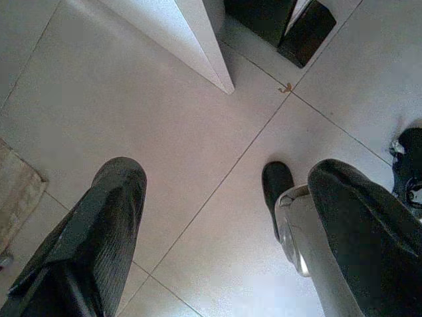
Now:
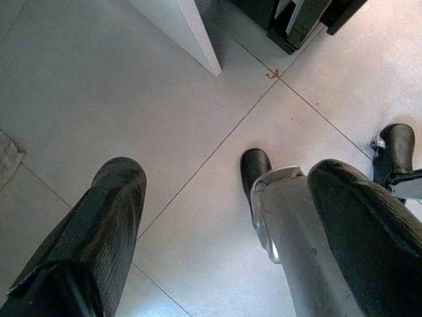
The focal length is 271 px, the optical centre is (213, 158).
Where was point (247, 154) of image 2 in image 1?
[267, 168]
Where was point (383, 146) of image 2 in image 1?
[402, 151]
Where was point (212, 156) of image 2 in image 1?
[230, 173]
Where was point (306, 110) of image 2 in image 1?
[321, 121]
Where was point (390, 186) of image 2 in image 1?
[412, 192]
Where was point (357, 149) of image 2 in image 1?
[376, 156]
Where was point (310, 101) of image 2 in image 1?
[324, 112]
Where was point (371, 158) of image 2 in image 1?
[390, 165]
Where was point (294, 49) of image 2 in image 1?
[305, 63]
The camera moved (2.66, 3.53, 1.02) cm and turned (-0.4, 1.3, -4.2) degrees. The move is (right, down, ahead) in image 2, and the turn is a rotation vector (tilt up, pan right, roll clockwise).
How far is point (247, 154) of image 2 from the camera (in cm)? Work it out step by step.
In image 1: (267, 168)
Lens distortion: small
Without the rotation = (267, 168) rotated by (0.4, -1.3, 4.2) degrees = (260, 170)
Disparity in y = 170 − 154 = 16 px
Pixels from centre = 170 − 158 = 12 px
Depth = (focal length × move down − pixels from centre × move ahead) / disparity = (271 × 3.53 − 12 × 1.02) / 16 = (956.63 − 12.24) / 16 = 944.39 / 16 = 59.0 cm
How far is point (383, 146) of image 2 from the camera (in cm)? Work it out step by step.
In image 1: (402, 151)
Lens distortion: small
Without the rotation = (402, 151) rotated by (0.4, -1.3, 4.2) degrees = (393, 163)
Disparity in y = 163 − 146 = 17 px
Pixels from centre = 163 − 158 = 5 px
Depth = (focal length × move down − pixels from centre × move ahead) / disparity = (271 × 3.53 − 5 × 1.02) / 17 = (956.63 − 5.1) / 17 = 951.53 / 17 = 56.0 cm
